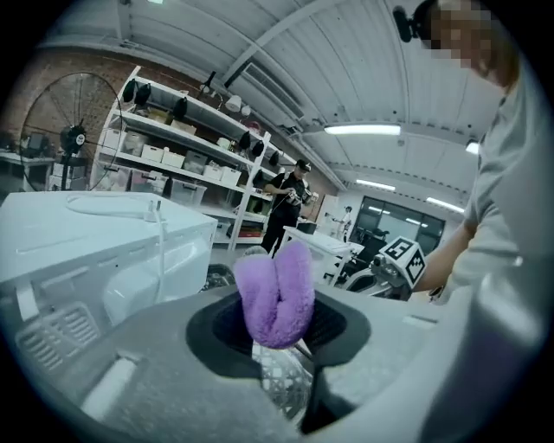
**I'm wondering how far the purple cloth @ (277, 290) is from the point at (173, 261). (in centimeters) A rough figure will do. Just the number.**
22

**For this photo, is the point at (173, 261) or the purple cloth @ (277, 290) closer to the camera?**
purple cloth @ (277, 290)

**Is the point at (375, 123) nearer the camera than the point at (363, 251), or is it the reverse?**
point at (375, 123)

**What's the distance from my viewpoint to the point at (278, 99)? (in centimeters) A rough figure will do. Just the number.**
163

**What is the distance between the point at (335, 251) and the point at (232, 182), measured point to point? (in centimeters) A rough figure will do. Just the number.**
157

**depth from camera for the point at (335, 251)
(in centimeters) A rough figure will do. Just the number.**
105

